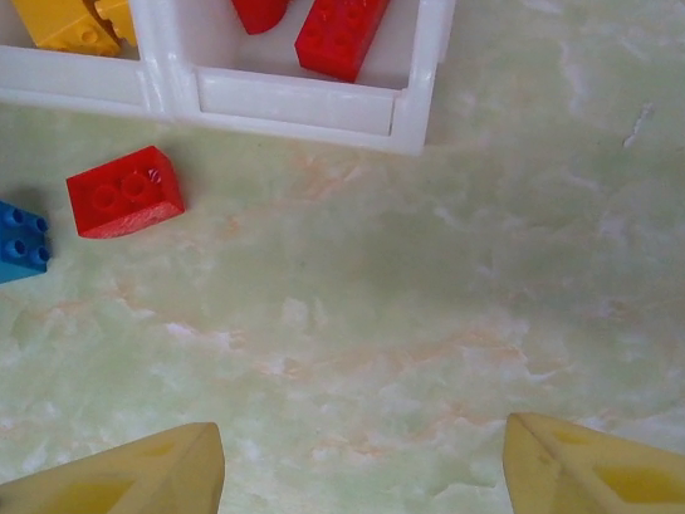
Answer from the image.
Prompt: The surface at <82, 127> further away than the surface at <666, 279>? (Y/N)
Response: Y

Prompt: Distance from camera: which is greater, the surface at <632, 495> or the surface at <529, 388>?
Response: The surface at <529, 388>

Prompt: Is the surface at <254, 53> nearer the camera than the surface at <345, 509> is? (Y/N)
Response: N

Prompt: Any idea how far the surface at <345, 509> is from the surface at <666, 279>? No need to be exact.
Response: 7 inches

Prompt: What depth would a depth sensor at the camera report for the surface at <375, 5>? No need to be exact.
Response: 10 inches

